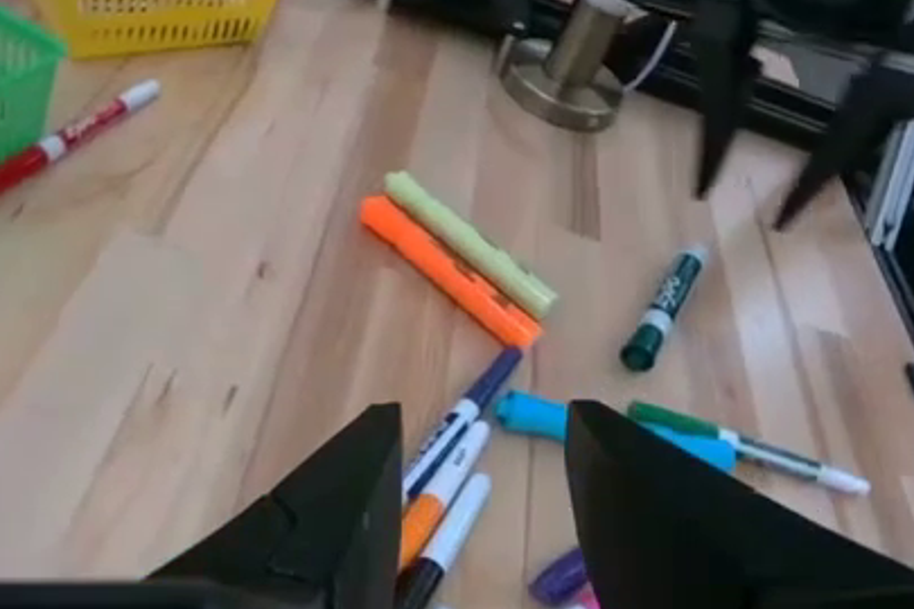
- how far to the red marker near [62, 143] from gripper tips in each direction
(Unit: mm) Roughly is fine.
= 198 to the left / 9 up / 284 forward
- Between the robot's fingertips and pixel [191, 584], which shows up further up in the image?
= the robot's fingertips
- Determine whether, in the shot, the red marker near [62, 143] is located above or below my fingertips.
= above
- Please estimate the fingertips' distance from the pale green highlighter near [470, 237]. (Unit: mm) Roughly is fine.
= 299
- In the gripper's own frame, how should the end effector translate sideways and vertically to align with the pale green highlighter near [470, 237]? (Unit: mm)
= 14 to the right / 44 down
